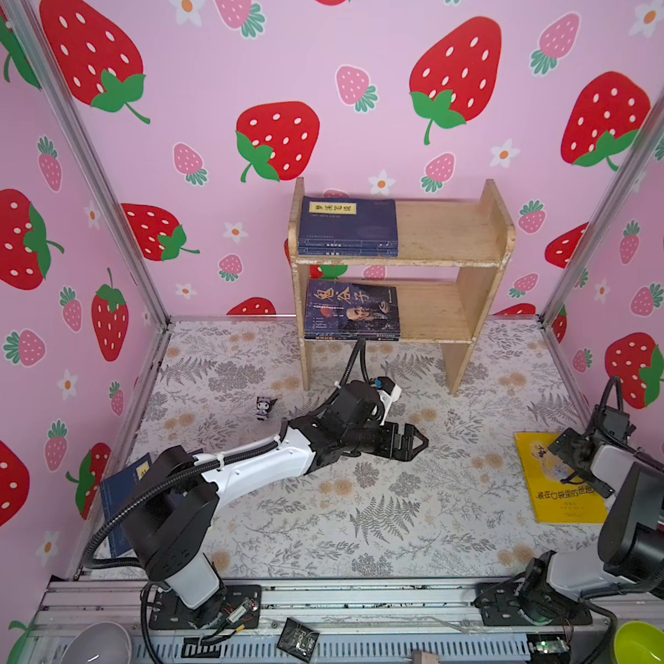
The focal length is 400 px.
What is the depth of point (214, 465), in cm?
49.0
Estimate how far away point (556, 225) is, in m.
1.049
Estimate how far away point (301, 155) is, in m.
0.913
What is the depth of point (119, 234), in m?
1.010
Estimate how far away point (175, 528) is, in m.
0.442
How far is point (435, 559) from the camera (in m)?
0.811
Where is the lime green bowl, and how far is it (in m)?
(636, 642), 0.710 m
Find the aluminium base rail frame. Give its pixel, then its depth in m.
(430, 620), 0.745 m
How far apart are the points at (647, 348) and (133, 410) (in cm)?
125.5
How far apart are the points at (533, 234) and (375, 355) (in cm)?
52.4
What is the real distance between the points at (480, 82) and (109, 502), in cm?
116.4
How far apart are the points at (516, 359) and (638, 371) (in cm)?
29.4
